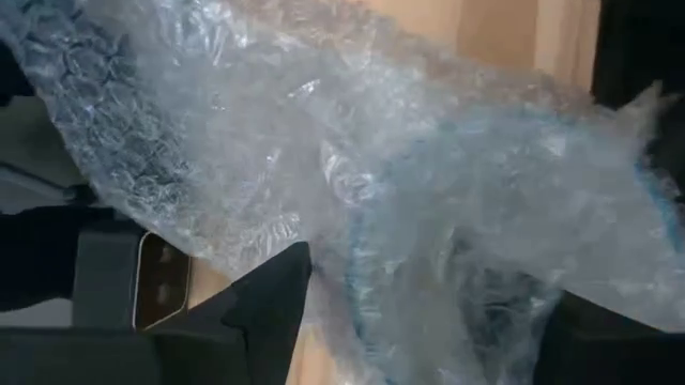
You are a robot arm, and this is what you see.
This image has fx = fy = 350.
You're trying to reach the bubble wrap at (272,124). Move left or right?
left
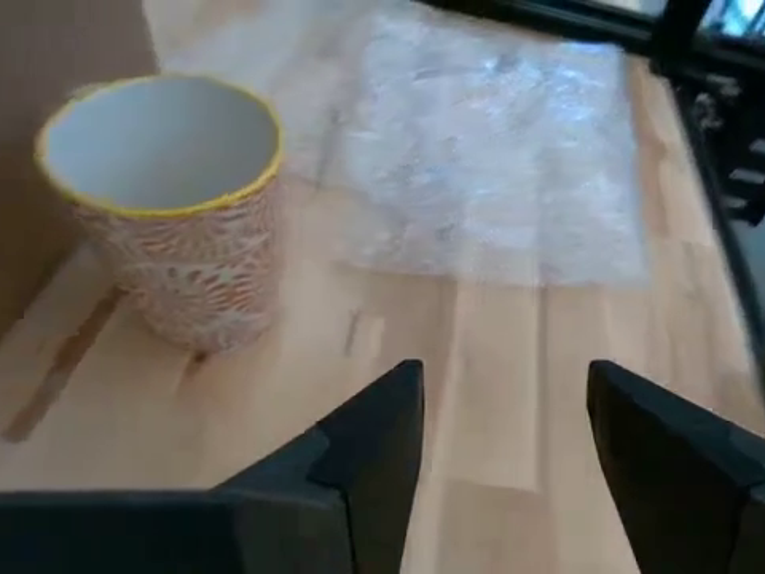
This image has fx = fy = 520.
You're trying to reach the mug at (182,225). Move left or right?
left
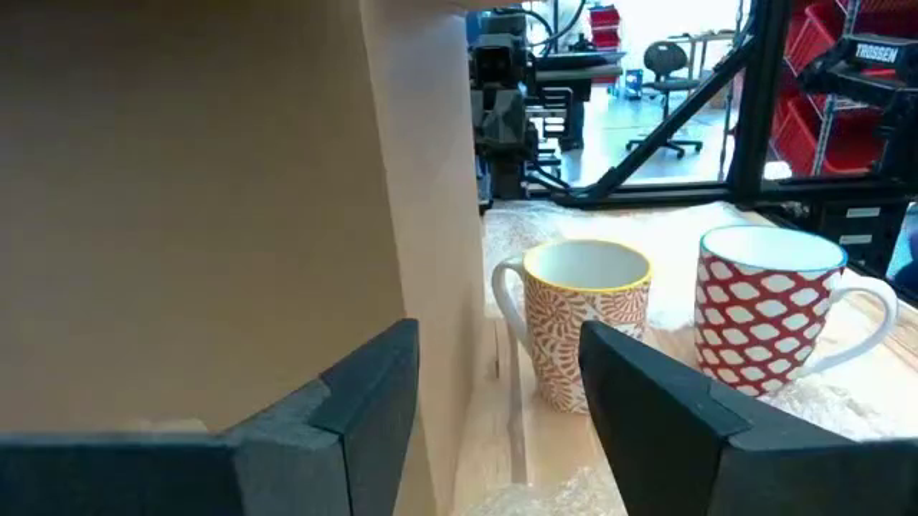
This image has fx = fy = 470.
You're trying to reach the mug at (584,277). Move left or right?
right
